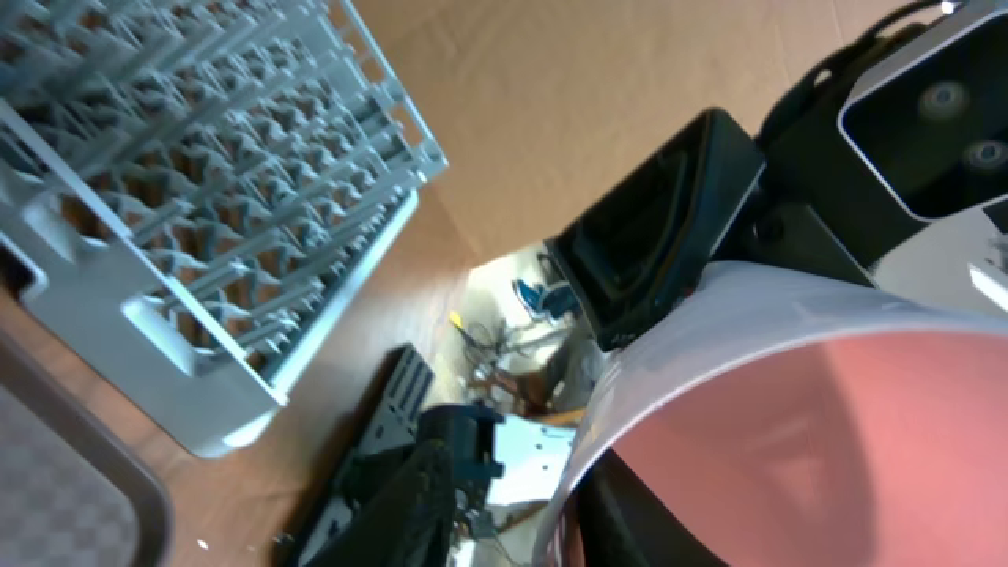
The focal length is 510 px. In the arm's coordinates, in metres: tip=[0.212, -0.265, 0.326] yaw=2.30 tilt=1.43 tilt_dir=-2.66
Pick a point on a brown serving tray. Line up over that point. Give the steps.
Brown serving tray: at (85, 504)
Spot straight below the gripper: left of the picture
Gap right in the picture ≈ 0.062 m
Gap up in the picture ≈ 0.087 m
Picture right, in the arm's axes = (cos(yaw), sin(yaw)) = (cos(2.30), sin(2.30)) = (-0.666, 0.746)
Picture up, in the arm's axes = (-sin(yaw), cos(yaw)) = (-0.746, -0.666)
Move = gap right × picture right + gap up × picture up = 0.062 × (-0.666, 0.746) + 0.087 × (-0.746, -0.666) = (-0.106, -0.012) m
New position = tip + move = (0.212, -0.265) + (-0.106, -0.012) = (0.106, -0.277) m
Length of the move = √((-0.106)² + (-0.012)²) = 0.107 m
Lined up to begin with (within 0.02 m)? 0.107 ≥ 0.02, so no
